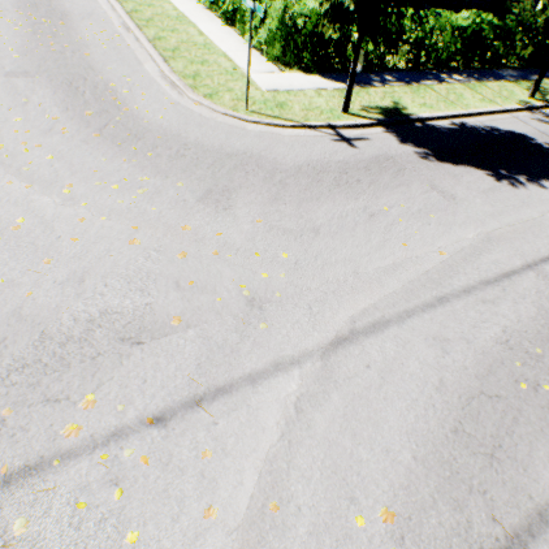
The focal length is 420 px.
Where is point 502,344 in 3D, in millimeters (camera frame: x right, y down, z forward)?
(3246, 985, 5557)

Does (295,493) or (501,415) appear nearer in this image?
(295,493)

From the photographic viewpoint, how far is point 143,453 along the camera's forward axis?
4293mm

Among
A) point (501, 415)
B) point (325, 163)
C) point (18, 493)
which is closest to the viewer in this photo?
point (18, 493)

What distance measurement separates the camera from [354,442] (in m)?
4.46

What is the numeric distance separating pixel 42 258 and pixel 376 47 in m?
11.4

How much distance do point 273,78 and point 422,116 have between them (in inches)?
168

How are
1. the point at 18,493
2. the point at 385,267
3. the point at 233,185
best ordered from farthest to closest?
the point at 233,185 → the point at 385,267 → the point at 18,493

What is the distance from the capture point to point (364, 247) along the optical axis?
6.77 m

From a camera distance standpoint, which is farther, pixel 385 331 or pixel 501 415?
pixel 385 331

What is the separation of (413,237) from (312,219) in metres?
1.81

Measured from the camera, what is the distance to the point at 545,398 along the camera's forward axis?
4.98m

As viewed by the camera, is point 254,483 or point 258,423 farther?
point 258,423

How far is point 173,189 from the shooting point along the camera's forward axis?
7396mm

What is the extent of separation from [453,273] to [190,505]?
493cm

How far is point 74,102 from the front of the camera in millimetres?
9283

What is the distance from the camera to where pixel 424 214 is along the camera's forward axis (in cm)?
768

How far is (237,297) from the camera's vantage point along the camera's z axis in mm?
5787

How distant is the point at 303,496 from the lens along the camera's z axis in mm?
4075

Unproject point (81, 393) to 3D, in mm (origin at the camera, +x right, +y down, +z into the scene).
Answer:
(-1953, 1220, 4695)

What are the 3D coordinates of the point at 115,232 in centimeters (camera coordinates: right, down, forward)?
(-229, -64, 649)

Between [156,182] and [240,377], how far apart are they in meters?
4.11

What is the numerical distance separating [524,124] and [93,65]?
40.2ft
